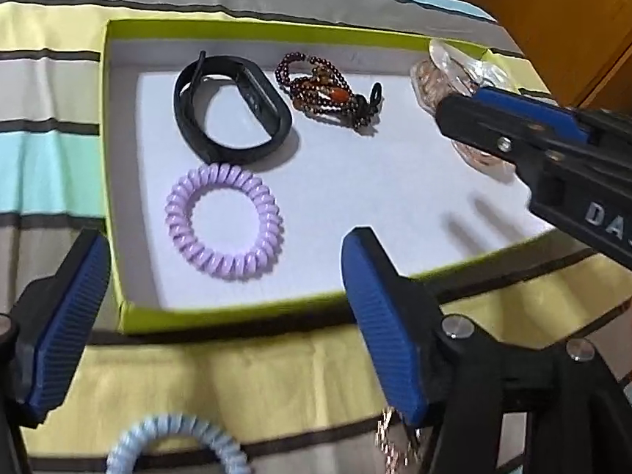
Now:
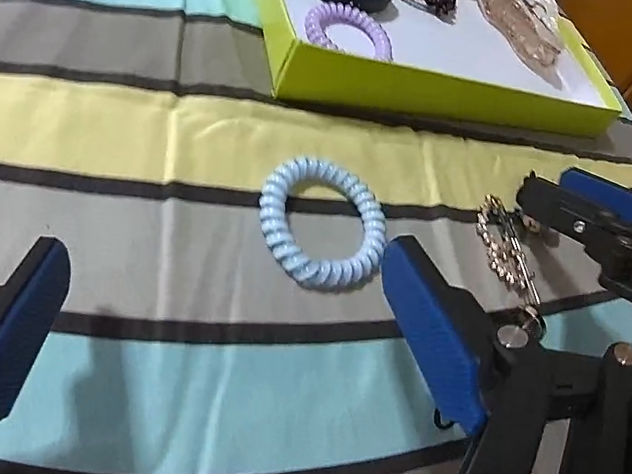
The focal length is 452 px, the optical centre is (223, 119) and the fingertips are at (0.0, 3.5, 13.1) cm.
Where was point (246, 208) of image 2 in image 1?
out of view
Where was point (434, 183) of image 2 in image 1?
[323, 400]
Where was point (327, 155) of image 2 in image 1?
[184, 402]
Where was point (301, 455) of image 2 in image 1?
out of view
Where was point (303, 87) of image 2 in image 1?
[149, 326]
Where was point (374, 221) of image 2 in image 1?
out of view
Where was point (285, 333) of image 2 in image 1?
out of view
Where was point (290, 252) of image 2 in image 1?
out of view
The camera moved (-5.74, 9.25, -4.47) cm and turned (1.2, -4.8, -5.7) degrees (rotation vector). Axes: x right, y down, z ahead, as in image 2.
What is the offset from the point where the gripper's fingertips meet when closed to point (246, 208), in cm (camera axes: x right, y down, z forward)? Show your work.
Match in image 1: out of view, so can't triangulate
Estimated depth ≈ 16.6 cm
Right of the camera = (x − centre x) × depth / focal length = (246 − 223) × 16.6 / 452 = 0.8 cm
Down from the camera = (y − centre y) × depth / focal length = (208 − 119) × 16.6 / 452 = 3.3 cm
Offset = (right, down, depth) − fingertips = (0.8, 3.3, 16.6) − (0.0, 3.5, 13.1) = (0.8, -0.2, 3.5) cm
Between the fingers? no
